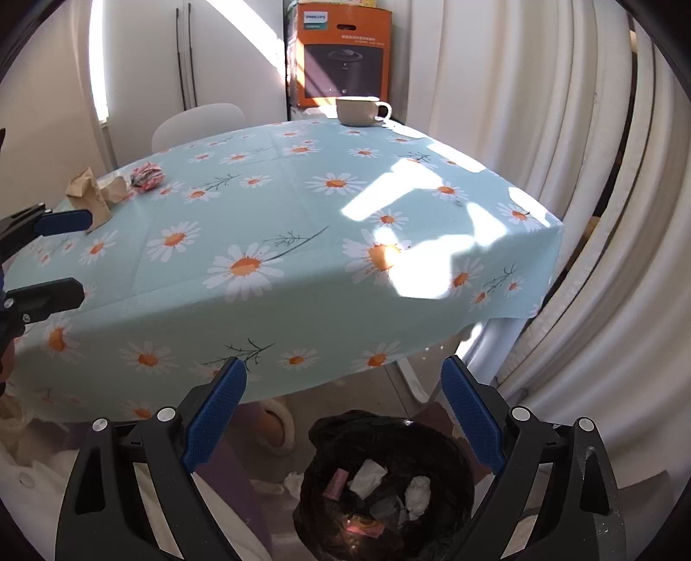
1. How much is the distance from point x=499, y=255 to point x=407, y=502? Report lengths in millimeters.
approx. 432 millimeters
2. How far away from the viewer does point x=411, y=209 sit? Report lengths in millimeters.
approx. 249 millimeters
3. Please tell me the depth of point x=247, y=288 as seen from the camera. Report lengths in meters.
approx. 0.175 meters
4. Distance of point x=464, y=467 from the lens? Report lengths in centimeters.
approx. 28.3 centimeters
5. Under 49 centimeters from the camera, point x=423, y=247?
yep
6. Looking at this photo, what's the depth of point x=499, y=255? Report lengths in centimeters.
approx. 24.7 centimeters
